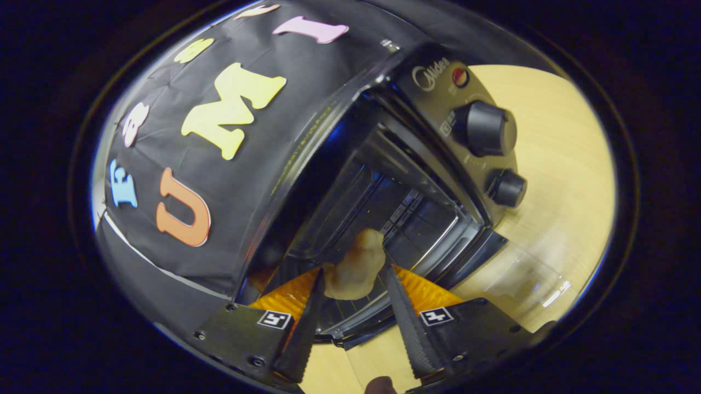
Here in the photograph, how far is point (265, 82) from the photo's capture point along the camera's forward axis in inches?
16.11

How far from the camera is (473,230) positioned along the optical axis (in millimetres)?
151

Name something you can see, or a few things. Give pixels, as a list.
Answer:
- wire rack (350, 312)
- oven (383, 180)
- small red light (460, 77)
- food (353, 265)

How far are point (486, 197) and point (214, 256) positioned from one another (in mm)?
756

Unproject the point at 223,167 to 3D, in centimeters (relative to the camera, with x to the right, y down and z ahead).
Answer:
(-44.8, -13.4, 47.9)

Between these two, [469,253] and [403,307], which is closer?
[403,307]

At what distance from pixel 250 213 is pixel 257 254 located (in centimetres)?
56.6

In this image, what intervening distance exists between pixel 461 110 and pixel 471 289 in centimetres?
20.2

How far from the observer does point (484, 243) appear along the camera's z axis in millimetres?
148

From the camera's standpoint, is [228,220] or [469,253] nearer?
[469,253]

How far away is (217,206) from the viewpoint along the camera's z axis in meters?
0.493

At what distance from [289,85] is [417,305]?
66.7cm

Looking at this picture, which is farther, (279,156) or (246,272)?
(279,156)

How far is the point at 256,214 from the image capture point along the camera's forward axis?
56.5 centimetres

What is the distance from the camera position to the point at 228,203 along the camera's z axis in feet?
1.682

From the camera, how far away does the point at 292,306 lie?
7.0 centimetres

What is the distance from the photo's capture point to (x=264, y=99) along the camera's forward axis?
43.9 cm

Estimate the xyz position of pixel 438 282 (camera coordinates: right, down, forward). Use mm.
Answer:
(102, 107, 163)
